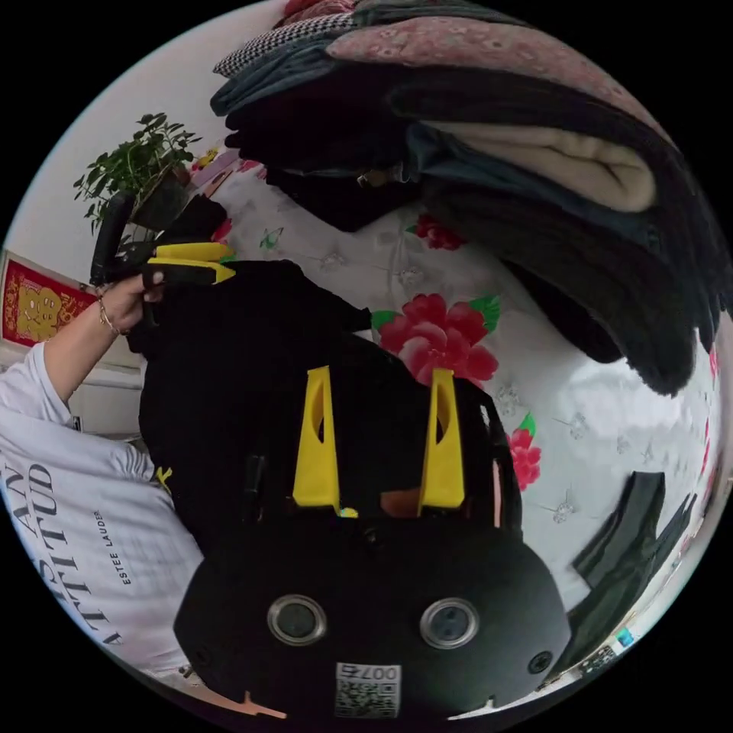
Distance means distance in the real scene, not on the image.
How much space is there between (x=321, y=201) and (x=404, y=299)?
0.738 ft

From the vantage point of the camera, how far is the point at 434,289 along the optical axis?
241mm

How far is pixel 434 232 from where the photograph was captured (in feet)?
0.83

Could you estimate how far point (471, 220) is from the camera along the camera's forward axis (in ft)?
0.63

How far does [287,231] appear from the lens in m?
0.30

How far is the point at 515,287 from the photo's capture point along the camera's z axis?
22.3cm

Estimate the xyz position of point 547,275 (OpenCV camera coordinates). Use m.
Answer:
(0.177, -0.097, 0.154)

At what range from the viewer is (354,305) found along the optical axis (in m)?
0.26

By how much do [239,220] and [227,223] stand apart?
0.04 metres

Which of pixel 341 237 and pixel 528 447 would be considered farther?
pixel 341 237

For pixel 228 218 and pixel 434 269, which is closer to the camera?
pixel 434 269

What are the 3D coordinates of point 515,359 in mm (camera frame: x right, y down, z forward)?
(169, -17, 213)

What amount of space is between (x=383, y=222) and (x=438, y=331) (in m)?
0.18

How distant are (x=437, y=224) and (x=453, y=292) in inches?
4.48

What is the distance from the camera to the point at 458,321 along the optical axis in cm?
23.1

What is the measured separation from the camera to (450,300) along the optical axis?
23.6 centimetres

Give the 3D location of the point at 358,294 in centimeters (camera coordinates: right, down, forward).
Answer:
(-1.3, -9.9, 25.8)

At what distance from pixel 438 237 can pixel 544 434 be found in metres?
0.28

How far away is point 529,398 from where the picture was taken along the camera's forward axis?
0.20 m

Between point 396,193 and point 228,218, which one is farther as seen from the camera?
point 228,218

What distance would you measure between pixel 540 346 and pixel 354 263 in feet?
0.85
